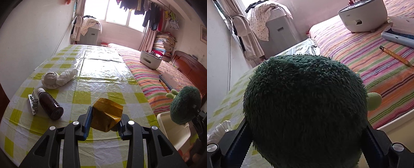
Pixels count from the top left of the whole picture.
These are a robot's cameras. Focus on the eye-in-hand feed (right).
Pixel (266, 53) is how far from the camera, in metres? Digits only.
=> 2.143
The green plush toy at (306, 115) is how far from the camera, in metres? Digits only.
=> 0.087
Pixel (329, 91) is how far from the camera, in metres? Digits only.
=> 0.089
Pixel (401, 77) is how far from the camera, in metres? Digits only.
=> 0.279
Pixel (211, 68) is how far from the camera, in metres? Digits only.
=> 1.062
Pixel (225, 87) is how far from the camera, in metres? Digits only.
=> 1.160
